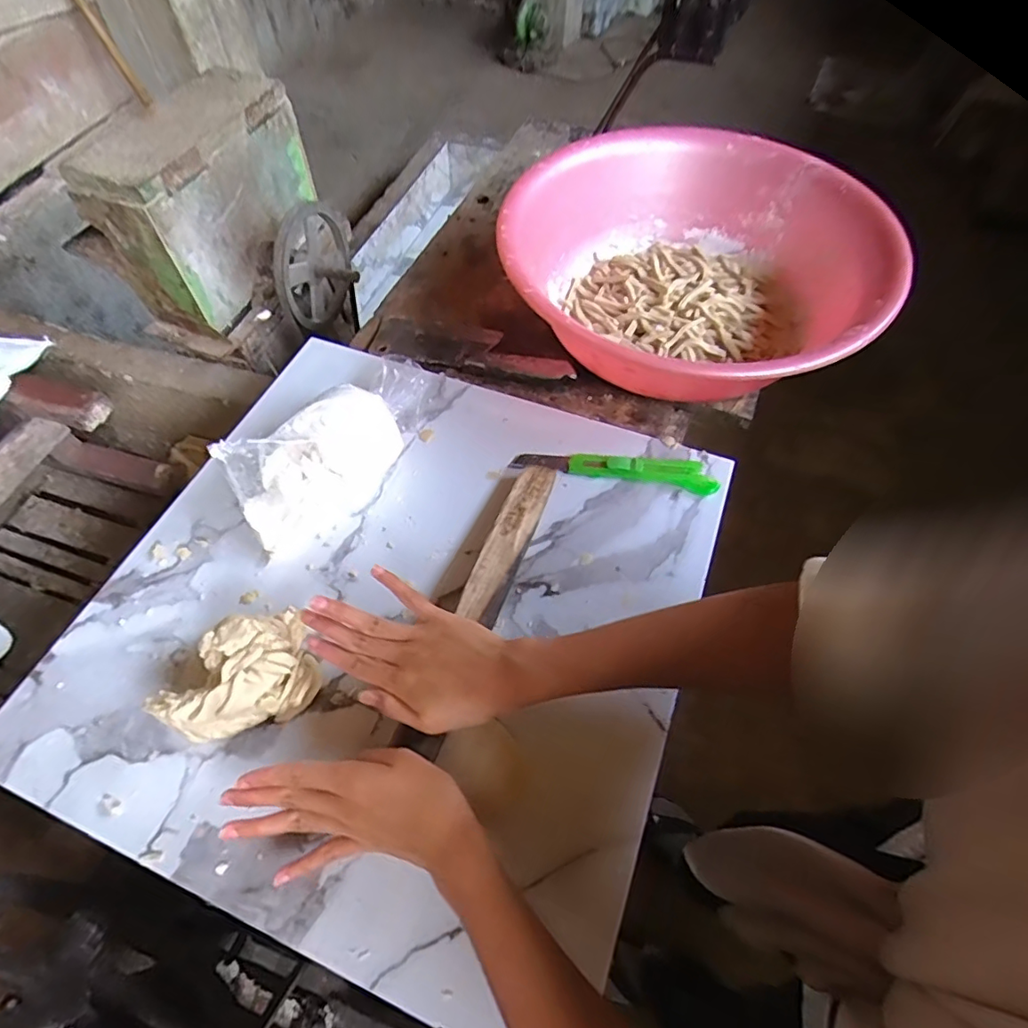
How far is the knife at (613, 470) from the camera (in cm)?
54.4
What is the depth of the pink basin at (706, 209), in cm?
61.3
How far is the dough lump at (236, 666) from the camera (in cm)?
42.5
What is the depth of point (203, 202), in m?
0.816
